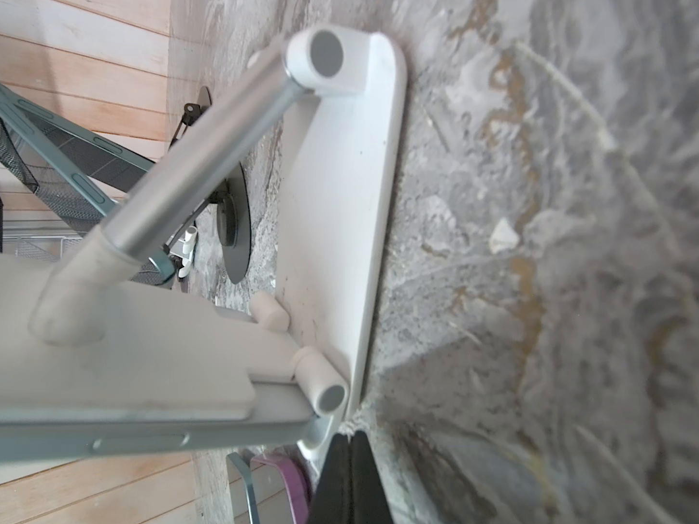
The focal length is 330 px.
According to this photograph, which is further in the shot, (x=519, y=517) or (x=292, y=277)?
(x=292, y=277)

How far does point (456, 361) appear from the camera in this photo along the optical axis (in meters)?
0.076

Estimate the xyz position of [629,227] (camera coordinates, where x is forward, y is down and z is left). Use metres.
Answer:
(0.048, -0.005, -0.042)

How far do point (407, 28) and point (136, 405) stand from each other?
104mm

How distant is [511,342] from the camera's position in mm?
65

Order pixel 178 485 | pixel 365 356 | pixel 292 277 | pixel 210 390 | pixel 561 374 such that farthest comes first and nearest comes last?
pixel 178 485
pixel 292 277
pixel 365 356
pixel 210 390
pixel 561 374

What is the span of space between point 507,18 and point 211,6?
263 mm

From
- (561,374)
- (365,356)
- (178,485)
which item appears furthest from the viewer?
(178,485)

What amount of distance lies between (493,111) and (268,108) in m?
0.055

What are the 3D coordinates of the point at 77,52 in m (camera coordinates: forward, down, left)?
(0.447, -0.272, 0.378)

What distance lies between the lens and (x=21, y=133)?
5.83 inches

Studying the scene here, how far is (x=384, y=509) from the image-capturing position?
0.065 meters

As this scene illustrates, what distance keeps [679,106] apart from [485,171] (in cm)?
2.8

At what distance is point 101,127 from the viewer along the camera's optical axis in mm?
557

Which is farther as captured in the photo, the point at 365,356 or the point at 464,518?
the point at 365,356

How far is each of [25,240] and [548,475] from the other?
886 mm

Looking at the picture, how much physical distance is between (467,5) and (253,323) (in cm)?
11.6

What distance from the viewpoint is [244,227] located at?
0.679 ft

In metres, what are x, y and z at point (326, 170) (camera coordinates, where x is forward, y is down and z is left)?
(0.105, -0.028, 0.008)

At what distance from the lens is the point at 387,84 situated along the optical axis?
0.079m

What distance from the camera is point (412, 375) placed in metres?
0.089

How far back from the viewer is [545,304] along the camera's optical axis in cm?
5.9

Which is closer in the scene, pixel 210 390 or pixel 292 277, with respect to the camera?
pixel 210 390
